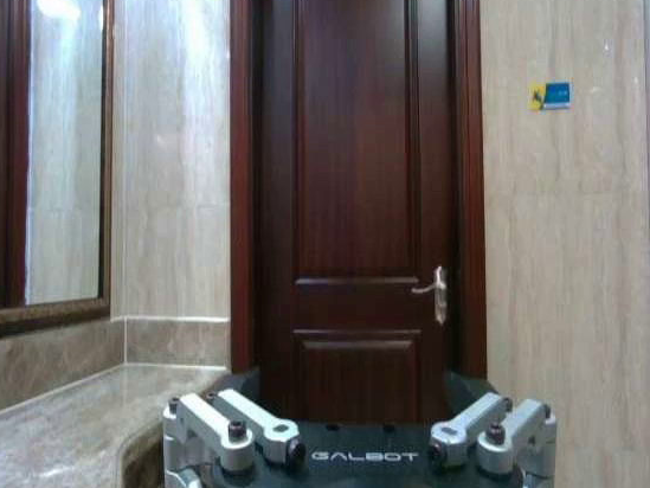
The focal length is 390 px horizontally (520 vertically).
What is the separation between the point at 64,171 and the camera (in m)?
1.341

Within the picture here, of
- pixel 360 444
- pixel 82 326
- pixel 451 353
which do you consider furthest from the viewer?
pixel 451 353

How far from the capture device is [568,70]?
120.0 centimetres

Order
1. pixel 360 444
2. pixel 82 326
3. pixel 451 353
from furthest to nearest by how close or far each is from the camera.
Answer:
pixel 451 353, pixel 82 326, pixel 360 444

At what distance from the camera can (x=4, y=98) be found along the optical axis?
1444 millimetres

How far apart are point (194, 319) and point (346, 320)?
19.83 inches

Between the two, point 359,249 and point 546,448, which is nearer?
point 546,448

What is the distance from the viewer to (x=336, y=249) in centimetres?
134.1

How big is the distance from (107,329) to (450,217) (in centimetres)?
114.1

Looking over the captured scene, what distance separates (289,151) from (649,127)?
1.149 metres

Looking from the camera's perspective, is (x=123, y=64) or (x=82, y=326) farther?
(x=123, y=64)

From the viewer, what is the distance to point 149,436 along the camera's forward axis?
77.0 cm

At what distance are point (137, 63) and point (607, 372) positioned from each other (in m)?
1.710

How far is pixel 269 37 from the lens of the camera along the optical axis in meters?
1.412

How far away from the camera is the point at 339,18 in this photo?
138.7cm

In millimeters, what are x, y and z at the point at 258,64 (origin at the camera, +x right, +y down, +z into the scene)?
(-231, -471, 1355)

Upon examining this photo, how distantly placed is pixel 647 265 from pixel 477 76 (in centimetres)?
67.7

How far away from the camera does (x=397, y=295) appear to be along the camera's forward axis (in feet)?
4.297

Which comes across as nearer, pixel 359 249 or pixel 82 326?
pixel 82 326

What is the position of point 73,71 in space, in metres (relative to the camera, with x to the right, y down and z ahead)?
(-0.876, -0.451, 1.360)

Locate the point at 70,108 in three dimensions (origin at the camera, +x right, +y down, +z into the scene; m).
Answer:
(-0.885, -0.354, 1.353)

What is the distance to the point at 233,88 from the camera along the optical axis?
1.286 m

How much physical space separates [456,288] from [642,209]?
585mm
